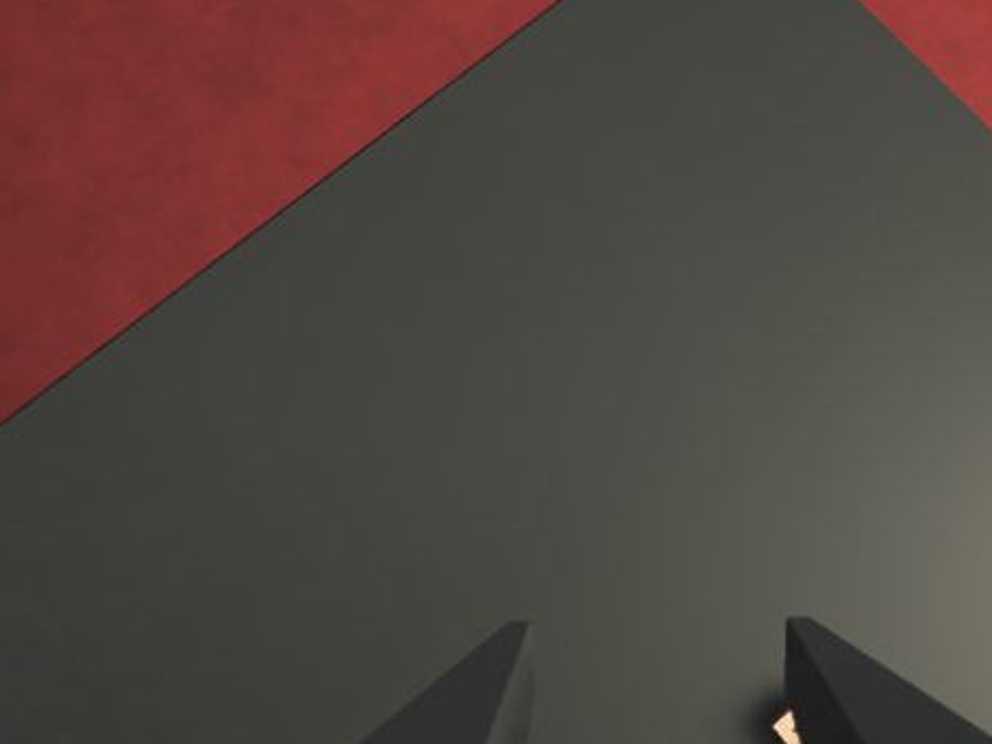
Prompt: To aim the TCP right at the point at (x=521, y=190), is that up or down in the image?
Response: up

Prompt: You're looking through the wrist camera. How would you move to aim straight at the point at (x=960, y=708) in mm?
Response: 82 mm to the right / 55 mm down

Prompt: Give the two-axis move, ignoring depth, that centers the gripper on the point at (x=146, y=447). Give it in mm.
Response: 121 mm to the left / 14 mm up

